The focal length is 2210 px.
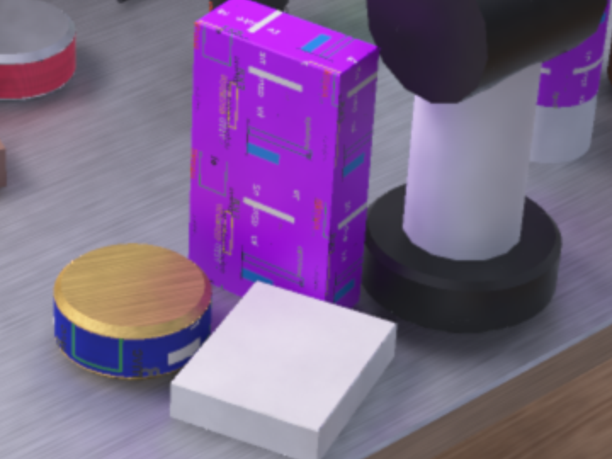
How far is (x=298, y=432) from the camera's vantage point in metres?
1.111

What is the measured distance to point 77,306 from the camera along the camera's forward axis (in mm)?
1161

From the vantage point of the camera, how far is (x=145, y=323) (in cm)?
115.2

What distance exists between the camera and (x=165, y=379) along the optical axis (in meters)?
1.170

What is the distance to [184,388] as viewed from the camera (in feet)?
3.705

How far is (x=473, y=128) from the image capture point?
116.8 centimetres

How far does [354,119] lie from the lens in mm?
1153

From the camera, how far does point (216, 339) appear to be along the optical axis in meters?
1.164

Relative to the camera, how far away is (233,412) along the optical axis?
1.123 metres
